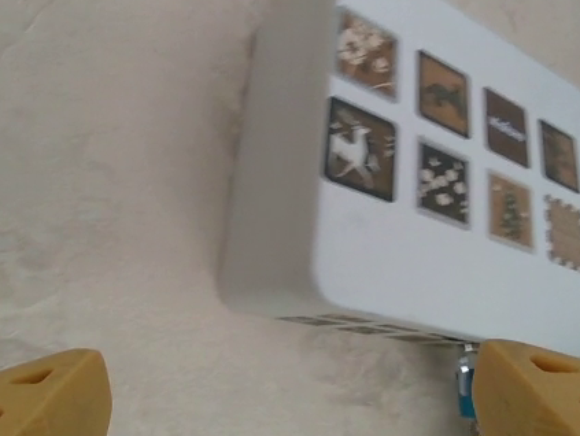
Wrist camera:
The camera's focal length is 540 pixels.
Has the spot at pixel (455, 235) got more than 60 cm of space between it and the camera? no
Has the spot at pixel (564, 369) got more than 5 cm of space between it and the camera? yes
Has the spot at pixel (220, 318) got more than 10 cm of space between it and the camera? yes
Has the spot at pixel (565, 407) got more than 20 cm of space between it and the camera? no
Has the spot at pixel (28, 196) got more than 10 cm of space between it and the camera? yes
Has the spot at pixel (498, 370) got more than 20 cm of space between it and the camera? no
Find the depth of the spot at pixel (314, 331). about 29.9 cm
